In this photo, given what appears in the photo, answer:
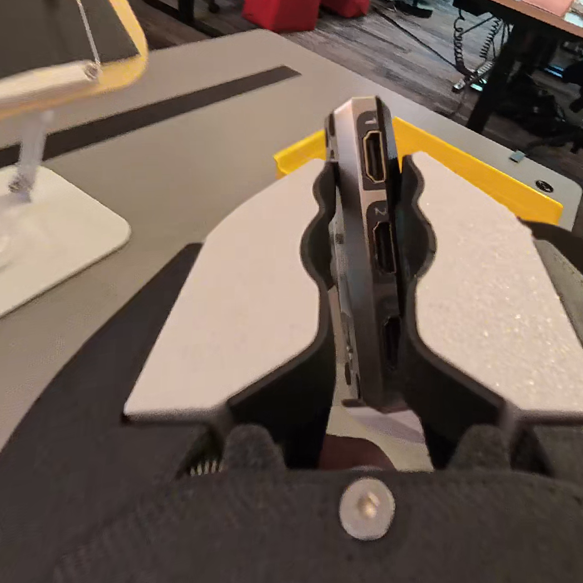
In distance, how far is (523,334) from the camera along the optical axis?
71 millimetres

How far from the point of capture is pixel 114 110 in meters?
0.638

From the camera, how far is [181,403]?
2.83 inches

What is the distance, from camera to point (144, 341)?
0.081m

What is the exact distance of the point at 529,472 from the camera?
6.3 cm

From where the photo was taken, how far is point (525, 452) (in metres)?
0.062

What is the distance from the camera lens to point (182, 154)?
0.598m

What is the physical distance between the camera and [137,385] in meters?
0.075

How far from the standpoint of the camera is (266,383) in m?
0.072

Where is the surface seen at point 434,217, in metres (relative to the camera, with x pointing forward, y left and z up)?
(0.094, -0.032, 0.017)
